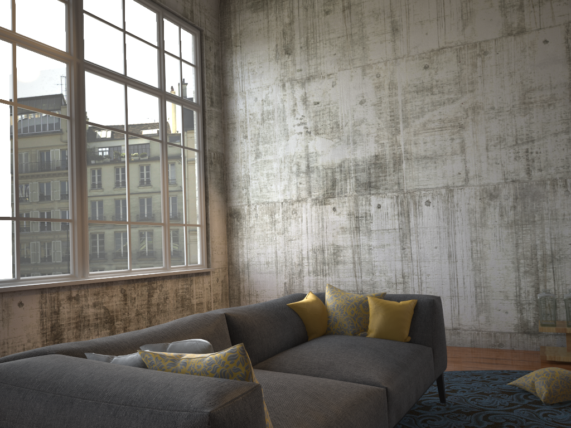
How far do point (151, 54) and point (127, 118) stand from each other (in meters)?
1.01

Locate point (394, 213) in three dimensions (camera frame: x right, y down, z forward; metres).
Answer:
(1.35, -0.20, 6.12)

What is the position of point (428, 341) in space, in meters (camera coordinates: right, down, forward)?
(1.00, 0.78, 3.46)

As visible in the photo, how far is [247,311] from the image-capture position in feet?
10.4

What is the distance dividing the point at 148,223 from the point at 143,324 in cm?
119

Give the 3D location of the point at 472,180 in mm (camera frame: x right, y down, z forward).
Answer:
(2159, -567, 5704)

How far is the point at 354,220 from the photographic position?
20.8ft

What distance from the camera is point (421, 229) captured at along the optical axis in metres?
5.96

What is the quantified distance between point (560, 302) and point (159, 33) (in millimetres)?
5664

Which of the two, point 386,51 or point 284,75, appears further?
point 284,75

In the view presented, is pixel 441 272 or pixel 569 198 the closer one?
pixel 569 198

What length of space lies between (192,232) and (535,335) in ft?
14.2

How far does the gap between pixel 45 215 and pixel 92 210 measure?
0.57 m

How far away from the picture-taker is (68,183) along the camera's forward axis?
16.2 feet

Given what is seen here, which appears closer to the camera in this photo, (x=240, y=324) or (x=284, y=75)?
(x=240, y=324)

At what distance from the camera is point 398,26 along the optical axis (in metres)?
6.12

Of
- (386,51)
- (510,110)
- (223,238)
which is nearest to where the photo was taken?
(510,110)

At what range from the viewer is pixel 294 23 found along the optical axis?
6.79m

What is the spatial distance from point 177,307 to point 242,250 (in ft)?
4.46

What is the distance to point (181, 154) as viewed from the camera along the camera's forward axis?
21.4 ft

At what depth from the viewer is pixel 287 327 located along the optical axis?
3.34m

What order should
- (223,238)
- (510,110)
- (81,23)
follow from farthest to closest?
(223,238), (510,110), (81,23)

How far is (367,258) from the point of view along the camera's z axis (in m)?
6.26
